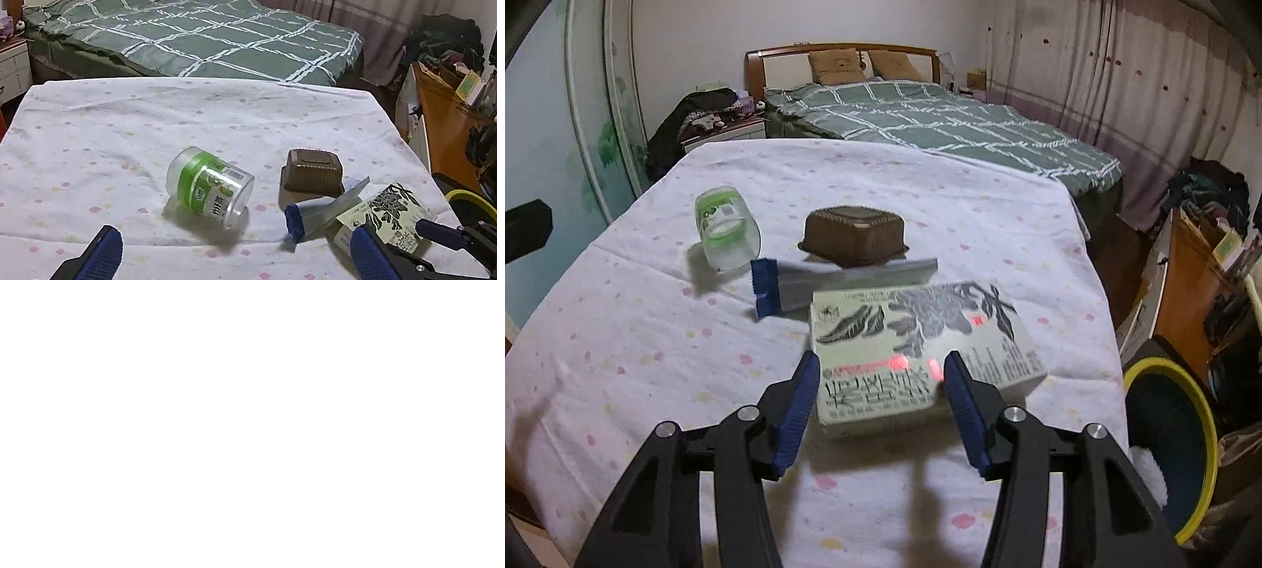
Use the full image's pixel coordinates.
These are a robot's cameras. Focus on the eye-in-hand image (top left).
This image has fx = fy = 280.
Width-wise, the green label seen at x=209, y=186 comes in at 51mm.
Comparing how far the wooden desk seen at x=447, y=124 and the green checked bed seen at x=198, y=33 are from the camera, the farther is the green checked bed.
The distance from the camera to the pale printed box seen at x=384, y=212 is 253mm.
